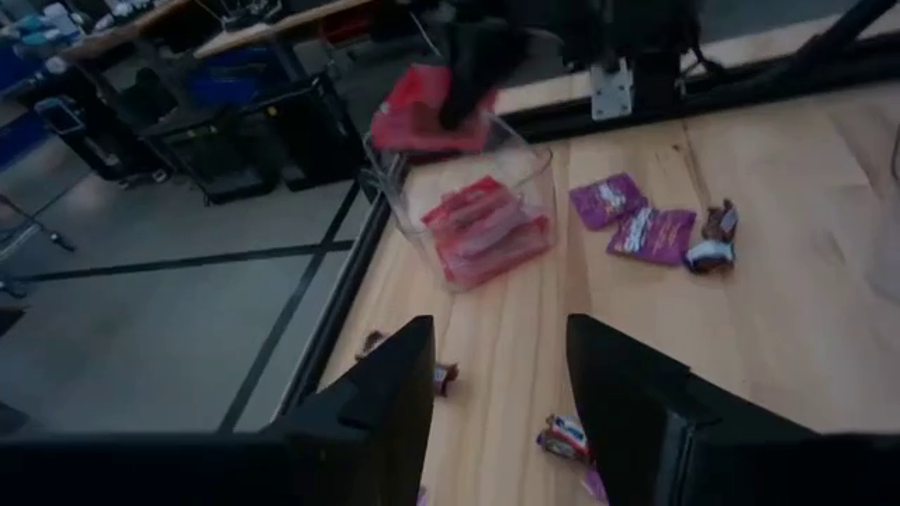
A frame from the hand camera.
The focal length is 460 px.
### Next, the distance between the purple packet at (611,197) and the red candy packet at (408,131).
27.1 centimeters

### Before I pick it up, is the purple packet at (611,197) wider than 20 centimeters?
no

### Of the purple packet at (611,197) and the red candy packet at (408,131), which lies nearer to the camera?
the red candy packet

